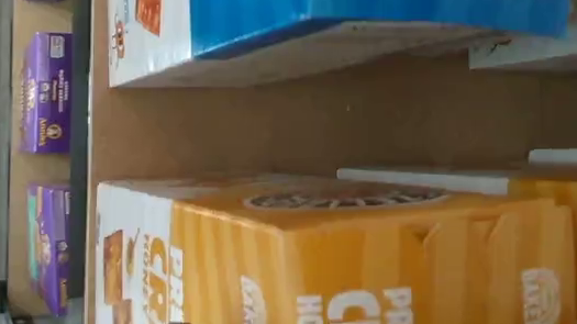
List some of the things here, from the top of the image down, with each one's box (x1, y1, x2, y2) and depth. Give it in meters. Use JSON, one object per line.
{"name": "purple box", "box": [21, 32, 71, 154], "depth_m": 0.753}
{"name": "purple box", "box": [27, 185, 70, 316], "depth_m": 0.765}

